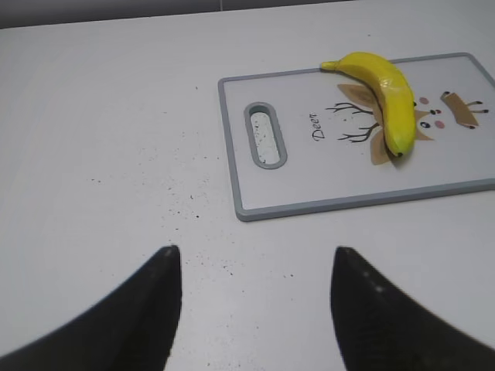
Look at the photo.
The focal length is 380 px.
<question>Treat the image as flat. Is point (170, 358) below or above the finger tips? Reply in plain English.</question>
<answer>Point (170, 358) appears below the finger tips in the image.</answer>
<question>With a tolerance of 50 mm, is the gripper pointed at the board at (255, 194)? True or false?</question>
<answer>False.</answer>
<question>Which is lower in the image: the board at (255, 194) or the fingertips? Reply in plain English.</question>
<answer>The fingertips are lower in the image.</answer>
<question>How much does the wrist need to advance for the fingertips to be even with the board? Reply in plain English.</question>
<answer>The board lies ahead of the gripper tips, along the gripper axis, by 257 mm.</answer>
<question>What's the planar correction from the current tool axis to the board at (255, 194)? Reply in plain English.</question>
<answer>To center the board at (255, 194) on the tool axis, the gripper moves 2 mm right and 83 mm down.</answer>
